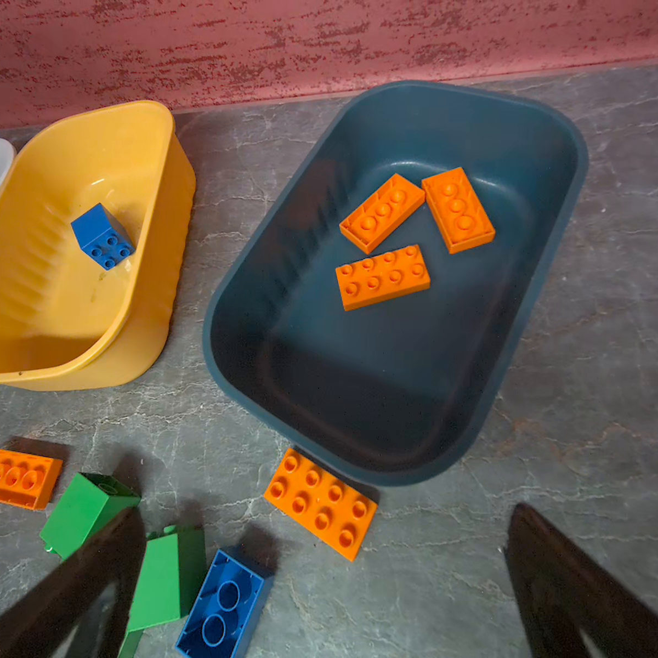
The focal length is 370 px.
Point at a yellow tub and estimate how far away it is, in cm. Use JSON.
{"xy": [46, 323], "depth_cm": 33.5}
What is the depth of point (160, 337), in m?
0.29
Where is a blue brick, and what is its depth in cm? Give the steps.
Pixel: (225, 615)
Endpoints: (197, 597), (256, 623)
Apparent size = sqrt((256 - 197)^2 + (623 - 597)^2) = 64 px
Physical size ≈ 3.5 cm
Depth = focal length * physical size / apparent size = 370 * 3.5 / 64 = 20.2 cm
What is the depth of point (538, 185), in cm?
25.7
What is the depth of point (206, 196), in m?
0.36
